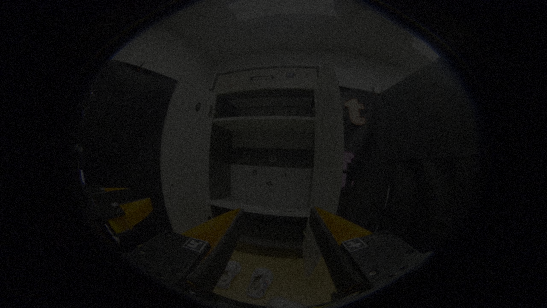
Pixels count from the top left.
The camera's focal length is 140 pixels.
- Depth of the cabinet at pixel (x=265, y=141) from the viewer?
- 81 cm
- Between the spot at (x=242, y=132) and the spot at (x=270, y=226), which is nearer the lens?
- The spot at (x=270, y=226)
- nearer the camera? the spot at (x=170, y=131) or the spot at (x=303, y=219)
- The spot at (x=170, y=131)
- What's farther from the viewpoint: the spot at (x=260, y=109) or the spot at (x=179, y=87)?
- The spot at (x=260, y=109)
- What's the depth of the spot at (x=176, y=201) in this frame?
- 36 cm
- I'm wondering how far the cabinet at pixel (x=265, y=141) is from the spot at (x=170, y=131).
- 55 cm
